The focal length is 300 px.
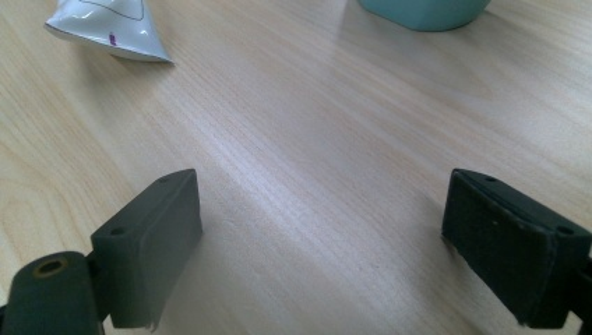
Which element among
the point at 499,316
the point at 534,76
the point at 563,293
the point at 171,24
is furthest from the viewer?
the point at 171,24

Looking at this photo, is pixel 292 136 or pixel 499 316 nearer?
pixel 499 316

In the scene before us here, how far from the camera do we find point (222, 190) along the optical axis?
110mm

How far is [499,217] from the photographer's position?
69mm

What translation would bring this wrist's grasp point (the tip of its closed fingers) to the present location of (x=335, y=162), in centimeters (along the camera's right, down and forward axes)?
(0.6, -0.8, 0.3)

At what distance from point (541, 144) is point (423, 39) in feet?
0.229

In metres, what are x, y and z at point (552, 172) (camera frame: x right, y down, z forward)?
(0.096, 0.002, 0.113)

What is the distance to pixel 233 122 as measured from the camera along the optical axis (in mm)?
125

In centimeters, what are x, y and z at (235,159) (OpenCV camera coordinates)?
(-2.3, -0.3, 11.7)

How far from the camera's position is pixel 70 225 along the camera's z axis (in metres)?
0.104

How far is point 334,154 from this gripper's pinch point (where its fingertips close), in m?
0.014

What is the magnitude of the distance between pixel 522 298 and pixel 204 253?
0.086 m

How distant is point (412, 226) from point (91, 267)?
0.300ft

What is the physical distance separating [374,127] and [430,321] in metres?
0.071

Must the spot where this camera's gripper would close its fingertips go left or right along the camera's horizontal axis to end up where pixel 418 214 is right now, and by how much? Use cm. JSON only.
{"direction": "right", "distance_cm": 3.4}

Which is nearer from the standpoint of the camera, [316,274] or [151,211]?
[151,211]

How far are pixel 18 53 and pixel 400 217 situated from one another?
0.625ft

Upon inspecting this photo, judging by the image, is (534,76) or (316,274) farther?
(534,76)

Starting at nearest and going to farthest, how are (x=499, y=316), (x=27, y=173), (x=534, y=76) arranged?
(x=499, y=316)
(x=27, y=173)
(x=534, y=76)

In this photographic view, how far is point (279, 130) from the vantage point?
0.123 meters

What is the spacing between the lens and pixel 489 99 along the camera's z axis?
0.130 meters

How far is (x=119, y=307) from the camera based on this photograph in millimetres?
62

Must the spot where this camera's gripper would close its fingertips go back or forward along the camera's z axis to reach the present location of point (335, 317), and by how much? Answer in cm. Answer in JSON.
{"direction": "back", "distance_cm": 2.2}

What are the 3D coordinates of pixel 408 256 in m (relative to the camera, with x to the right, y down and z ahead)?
(0.037, 0.029, 0.099)

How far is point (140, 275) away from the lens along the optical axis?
61mm

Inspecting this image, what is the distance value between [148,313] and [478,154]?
0.395 feet

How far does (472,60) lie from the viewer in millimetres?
141
